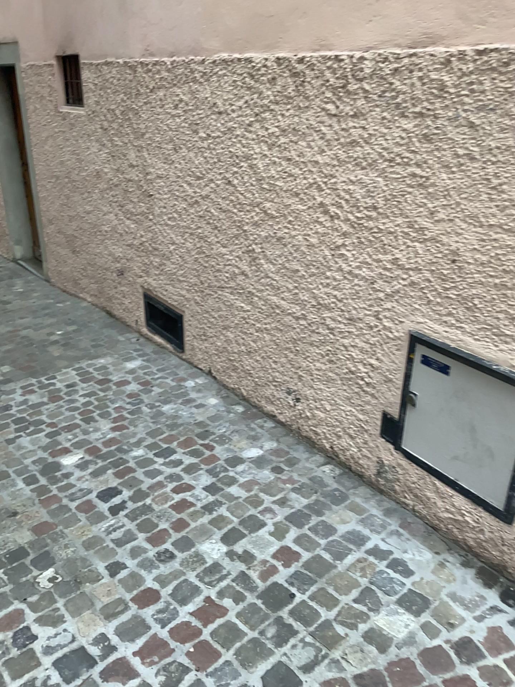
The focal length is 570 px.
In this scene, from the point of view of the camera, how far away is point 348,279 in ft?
7.89

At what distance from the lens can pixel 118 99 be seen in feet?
12.1

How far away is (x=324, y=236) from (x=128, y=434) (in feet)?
4.78

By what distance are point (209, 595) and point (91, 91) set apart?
332 centimetres

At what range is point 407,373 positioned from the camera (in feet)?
7.23

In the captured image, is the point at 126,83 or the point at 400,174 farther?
the point at 126,83

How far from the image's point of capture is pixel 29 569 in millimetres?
2082

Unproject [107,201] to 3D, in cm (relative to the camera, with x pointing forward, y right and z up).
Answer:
(413, -108, 97)

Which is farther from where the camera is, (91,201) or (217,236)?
(91,201)

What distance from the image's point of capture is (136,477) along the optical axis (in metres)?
2.63

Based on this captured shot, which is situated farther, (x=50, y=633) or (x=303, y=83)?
(x=303, y=83)

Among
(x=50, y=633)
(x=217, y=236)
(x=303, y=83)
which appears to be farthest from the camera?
(x=217, y=236)

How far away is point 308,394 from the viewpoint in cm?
284

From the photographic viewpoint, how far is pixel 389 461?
2.42 meters

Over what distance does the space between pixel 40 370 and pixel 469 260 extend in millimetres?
2970

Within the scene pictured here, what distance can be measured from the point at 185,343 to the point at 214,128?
4.47 feet

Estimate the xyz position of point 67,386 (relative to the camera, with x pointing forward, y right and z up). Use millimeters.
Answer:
(3602, -1193, -318)

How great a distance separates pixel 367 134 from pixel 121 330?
2.89 m

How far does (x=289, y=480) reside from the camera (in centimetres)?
260

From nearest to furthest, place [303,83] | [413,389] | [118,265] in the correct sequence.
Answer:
[413,389] → [303,83] → [118,265]

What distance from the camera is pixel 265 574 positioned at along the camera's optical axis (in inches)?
80.3

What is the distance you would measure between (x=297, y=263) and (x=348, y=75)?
838mm

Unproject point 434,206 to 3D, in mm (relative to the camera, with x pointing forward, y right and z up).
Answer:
(1961, 611, 443)
